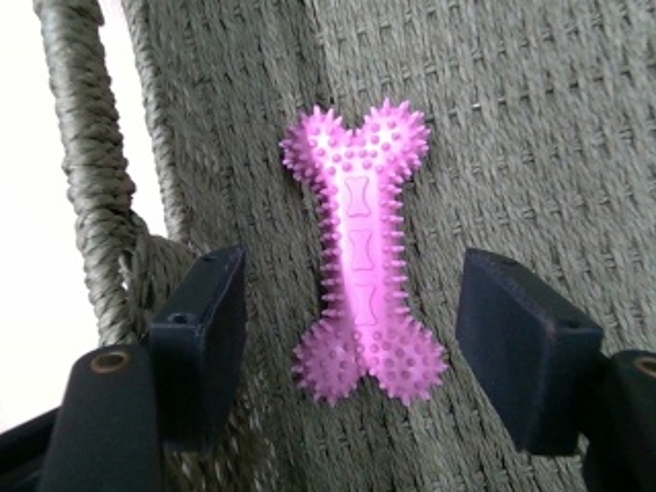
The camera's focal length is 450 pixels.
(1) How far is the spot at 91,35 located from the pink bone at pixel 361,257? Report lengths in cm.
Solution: roughly 11.0 cm
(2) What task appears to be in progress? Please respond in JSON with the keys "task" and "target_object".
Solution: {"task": "apparently positioning the gripper to pick up an object", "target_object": "pink bone-shaped spiky toy"}
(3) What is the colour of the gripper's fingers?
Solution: Black or very dark grey
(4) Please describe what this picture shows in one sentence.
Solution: A pink, bone-shaped toy covered in small spikes lies on a grey-green woven surface between the dark fingers of a gripper.
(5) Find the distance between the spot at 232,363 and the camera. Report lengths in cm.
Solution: roughly 8.6 cm
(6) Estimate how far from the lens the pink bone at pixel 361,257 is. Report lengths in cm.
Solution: roughly 16.8 cm
